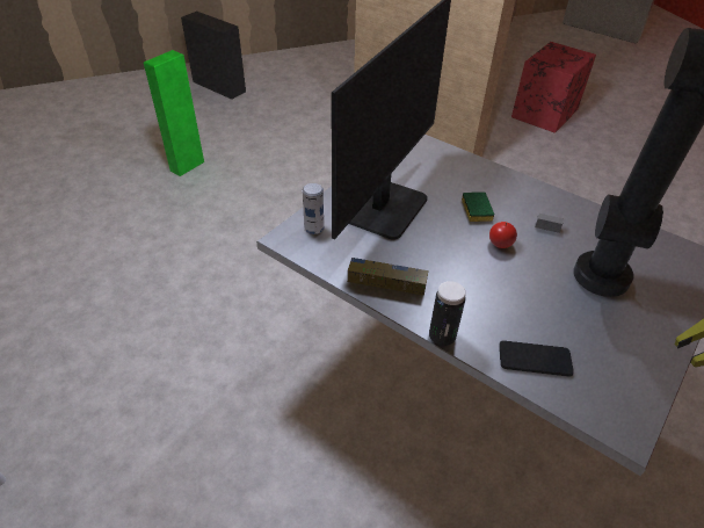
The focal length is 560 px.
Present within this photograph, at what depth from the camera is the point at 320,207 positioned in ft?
4.692

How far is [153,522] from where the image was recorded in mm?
1577

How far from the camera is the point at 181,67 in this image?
246.2 cm

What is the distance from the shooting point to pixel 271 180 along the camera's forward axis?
2.738 meters

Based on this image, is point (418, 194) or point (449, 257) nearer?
point (449, 257)

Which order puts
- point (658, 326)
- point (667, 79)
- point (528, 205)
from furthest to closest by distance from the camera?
point (528, 205) > point (658, 326) > point (667, 79)

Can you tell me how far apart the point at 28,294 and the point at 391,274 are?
5.244ft

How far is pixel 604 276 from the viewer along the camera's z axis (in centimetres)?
134.3

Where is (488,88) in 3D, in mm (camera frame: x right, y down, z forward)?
(601, -769, 2480)

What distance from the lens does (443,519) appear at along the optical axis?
5.262 ft

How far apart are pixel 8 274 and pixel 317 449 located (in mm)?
1472

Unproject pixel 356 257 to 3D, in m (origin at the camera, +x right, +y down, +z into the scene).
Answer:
(0.012, -0.018, 1.431)

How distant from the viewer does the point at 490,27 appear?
7.516 ft

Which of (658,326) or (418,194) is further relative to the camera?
(418,194)

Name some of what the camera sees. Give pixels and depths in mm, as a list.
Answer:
- block (549, 223): 1504 mm
- can (313, 208): 1422 mm
- phone (536, 357): 1208 mm
- sponge (478, 207): 1546 mm

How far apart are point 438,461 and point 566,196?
879 millimetres

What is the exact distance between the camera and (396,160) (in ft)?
4.871

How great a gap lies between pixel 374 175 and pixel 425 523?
0.988m
